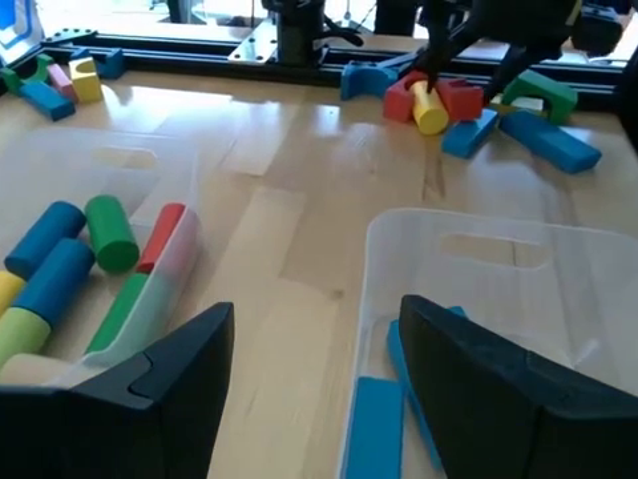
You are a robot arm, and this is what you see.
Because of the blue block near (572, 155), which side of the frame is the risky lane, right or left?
right
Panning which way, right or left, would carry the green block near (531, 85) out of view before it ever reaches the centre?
left
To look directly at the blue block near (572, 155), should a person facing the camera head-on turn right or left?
left
